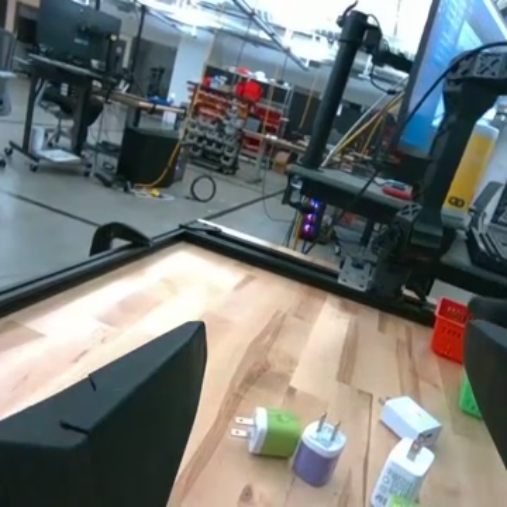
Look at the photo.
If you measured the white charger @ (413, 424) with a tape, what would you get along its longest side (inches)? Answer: 2.2 inches
